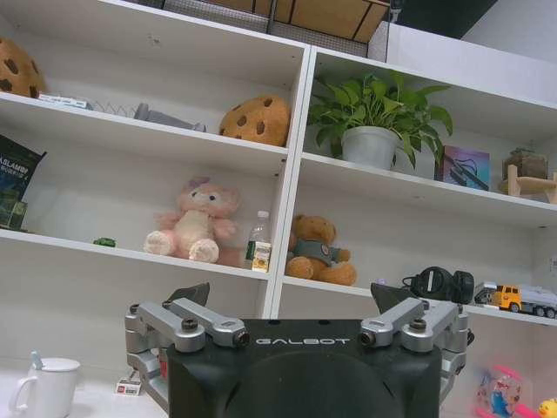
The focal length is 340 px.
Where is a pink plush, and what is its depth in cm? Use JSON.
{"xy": [188, 234], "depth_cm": 94.9}
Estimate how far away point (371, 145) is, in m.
0.995
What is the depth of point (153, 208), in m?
1.084
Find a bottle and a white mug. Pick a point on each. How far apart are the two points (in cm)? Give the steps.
Bottle: at (258, 252), depth ≈ 90.8 cm
White mug: at (50, 383), depth ≈ 63.1 cm
Gap in the image plane ≈ 43.2 cm
Depth gap = 90.8 − 63.1 = 27.7 cm
Distance = √(gap in the image plane² + depth gap²) = √(43.2² + 27.7²) = 51.3 cm
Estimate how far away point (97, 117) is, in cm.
87.6
